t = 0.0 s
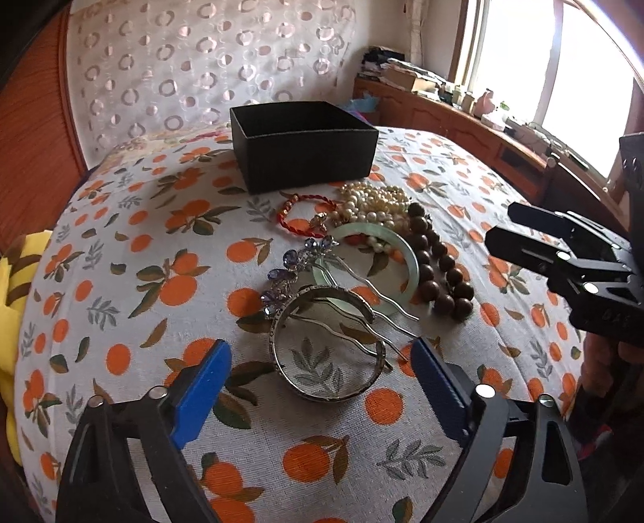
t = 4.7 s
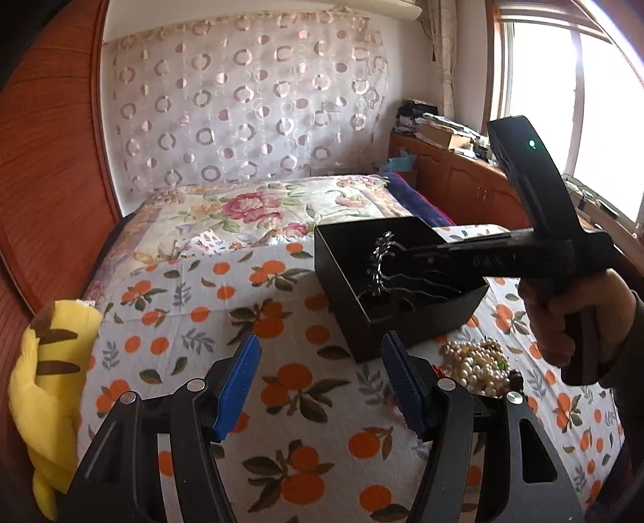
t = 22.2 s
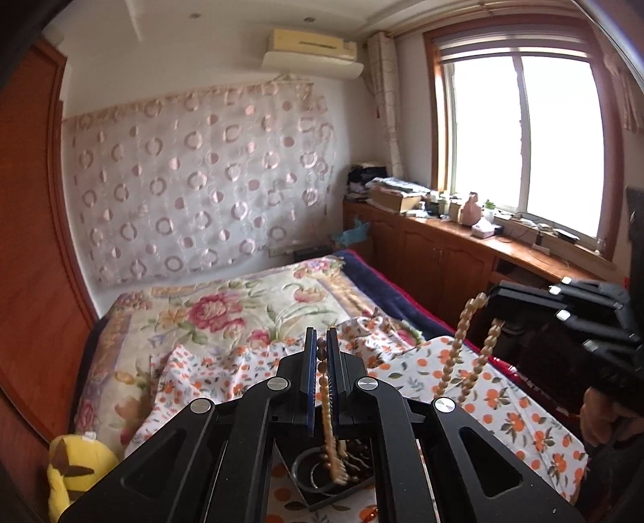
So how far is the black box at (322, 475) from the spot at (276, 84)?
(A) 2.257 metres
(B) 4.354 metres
A
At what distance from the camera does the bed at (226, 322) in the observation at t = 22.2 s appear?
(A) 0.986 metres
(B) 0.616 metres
A
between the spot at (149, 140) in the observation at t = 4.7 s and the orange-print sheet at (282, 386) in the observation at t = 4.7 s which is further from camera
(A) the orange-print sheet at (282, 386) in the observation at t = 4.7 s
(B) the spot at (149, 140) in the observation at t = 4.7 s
B
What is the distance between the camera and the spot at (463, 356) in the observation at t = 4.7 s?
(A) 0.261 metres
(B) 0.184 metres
B
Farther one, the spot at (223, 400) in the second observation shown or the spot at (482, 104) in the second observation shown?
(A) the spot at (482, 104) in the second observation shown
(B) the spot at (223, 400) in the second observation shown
A
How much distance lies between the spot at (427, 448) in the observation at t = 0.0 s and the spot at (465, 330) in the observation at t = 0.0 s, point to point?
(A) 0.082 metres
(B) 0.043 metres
A
